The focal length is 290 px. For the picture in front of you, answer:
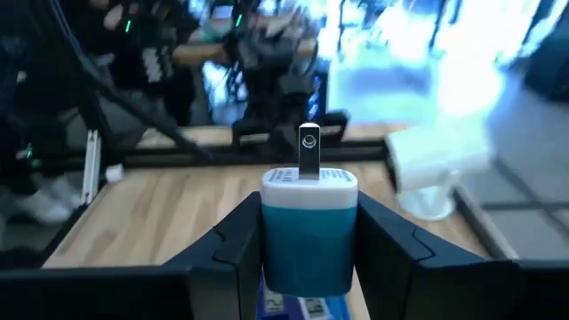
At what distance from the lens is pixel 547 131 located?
2.163 m

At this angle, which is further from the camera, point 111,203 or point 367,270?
point 111,203

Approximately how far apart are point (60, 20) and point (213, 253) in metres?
0.640

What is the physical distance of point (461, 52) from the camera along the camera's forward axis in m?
3.683

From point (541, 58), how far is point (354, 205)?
3523 millimetres

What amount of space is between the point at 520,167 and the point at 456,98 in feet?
3.421

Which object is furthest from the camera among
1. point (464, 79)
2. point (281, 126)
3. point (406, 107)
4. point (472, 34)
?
point (472, 34)

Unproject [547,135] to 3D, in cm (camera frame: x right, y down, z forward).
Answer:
(194.8, -16.0, 212.0)

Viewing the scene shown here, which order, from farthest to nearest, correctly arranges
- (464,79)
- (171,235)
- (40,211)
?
(464,79)
(40,211)
(171,235)

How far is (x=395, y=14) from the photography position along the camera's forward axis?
3.638m

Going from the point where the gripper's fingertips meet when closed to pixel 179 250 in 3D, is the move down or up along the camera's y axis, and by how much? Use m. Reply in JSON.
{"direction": "down", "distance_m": 0.139}

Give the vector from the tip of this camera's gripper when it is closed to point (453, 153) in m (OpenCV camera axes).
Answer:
(0.257, -0.025, 0.342)

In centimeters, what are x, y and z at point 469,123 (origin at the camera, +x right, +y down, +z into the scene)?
(30.4, -5.6, 46.9)

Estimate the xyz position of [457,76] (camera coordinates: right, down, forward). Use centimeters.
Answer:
(186.5, -86.0, 308.1)

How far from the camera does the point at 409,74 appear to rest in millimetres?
3200

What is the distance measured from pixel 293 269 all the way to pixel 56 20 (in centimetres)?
63.8

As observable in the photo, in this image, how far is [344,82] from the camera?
310.5 cm

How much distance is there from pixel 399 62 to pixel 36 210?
373.3 cm

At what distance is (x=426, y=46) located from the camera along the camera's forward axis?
3857mm

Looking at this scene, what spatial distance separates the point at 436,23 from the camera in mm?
3696

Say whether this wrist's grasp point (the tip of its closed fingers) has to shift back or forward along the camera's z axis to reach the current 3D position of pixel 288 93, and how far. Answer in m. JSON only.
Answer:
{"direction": "forward", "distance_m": 0.307}

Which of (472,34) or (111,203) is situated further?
(472,34)

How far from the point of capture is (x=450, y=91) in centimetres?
280.8

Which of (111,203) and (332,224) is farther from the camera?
(111,203)

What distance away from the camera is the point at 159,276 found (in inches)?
1.40

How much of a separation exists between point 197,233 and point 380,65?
11.379 feet

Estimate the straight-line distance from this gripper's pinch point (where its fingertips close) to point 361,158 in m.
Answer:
0.583
